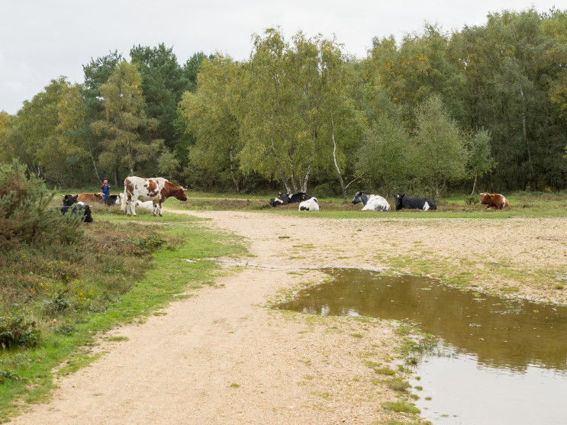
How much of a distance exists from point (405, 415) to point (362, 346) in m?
2.50

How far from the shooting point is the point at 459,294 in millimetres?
11987

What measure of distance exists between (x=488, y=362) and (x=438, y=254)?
30.1 ft

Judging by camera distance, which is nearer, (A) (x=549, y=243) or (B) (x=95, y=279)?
(B) (x=95, y=279)

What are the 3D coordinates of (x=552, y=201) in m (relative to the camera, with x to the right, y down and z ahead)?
(19.27, -0.83, 38.83)

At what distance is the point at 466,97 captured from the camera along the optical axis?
2181 inches

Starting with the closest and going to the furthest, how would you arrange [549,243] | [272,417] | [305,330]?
1. [272,417]
2. [305,330]
3. [549,243]

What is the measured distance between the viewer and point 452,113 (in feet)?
175

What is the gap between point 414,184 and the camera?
42.5 metres

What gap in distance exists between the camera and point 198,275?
46.4ft

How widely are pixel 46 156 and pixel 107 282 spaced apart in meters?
75.6

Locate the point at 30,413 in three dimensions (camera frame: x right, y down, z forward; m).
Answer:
(-2.63, 2.11, 6.13)

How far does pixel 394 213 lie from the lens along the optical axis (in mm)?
32298

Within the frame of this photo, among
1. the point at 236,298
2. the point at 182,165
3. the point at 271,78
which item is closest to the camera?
the point at 236,298

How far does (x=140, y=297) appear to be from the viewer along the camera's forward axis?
38.6 ft

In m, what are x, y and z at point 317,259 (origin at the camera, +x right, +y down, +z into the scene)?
(1.01, 1.41, 16.76)

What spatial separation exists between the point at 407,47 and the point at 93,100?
38.8 metres

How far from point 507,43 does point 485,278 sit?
4595 centimetres

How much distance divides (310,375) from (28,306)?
5217 millimetres

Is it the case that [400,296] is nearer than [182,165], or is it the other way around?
[400,296]

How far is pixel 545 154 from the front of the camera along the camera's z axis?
170 feet

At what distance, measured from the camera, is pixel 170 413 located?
6.08 m

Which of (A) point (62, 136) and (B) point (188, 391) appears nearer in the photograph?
(B) point (188, 391)
